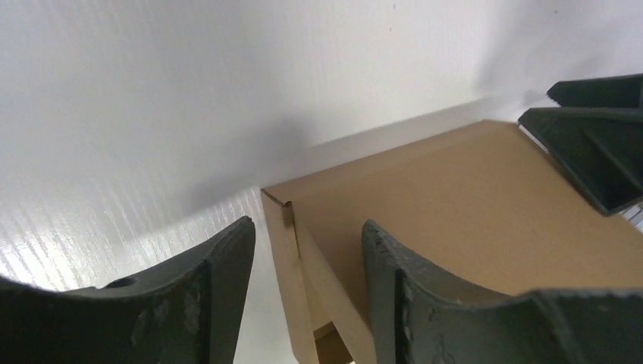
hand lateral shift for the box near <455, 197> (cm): right by 8
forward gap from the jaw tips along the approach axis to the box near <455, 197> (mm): 30
